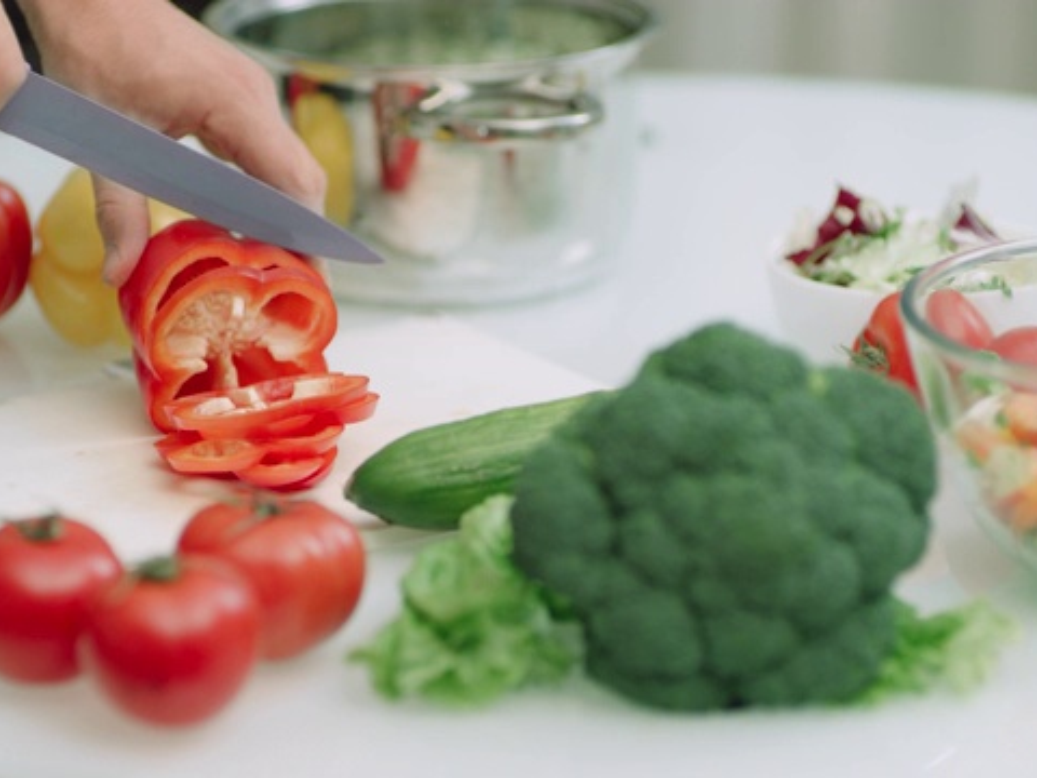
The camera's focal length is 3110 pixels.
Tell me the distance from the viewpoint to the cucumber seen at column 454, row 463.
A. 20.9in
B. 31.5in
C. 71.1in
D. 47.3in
D
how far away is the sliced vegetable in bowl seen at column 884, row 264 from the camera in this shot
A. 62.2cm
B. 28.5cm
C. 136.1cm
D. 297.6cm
C
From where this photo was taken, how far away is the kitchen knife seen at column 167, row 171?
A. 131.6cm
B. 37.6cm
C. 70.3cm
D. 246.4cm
A
